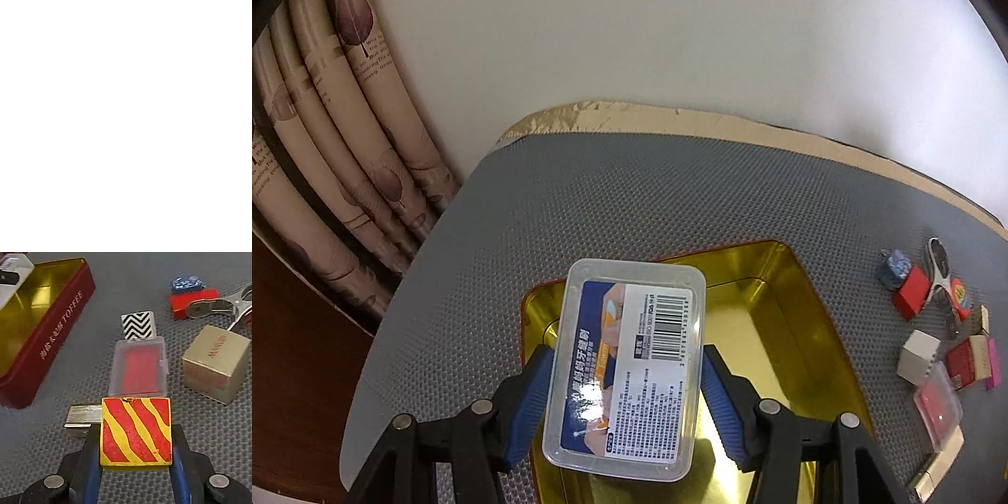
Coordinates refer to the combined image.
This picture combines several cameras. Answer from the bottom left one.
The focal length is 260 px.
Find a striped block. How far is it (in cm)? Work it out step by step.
Position in the image: (135, 432)
Edge pixels: (100, 432), (171, 432)
Size in pixels = 171 - 100 = 71 px
Actual size ≈ 2.8 cm
Depth = focal length * actual size / size in pixels = 260 * 2.8 / 71 = 10.3 cm
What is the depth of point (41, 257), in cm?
52.0
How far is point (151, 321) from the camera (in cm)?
25.5
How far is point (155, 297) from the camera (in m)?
0.31
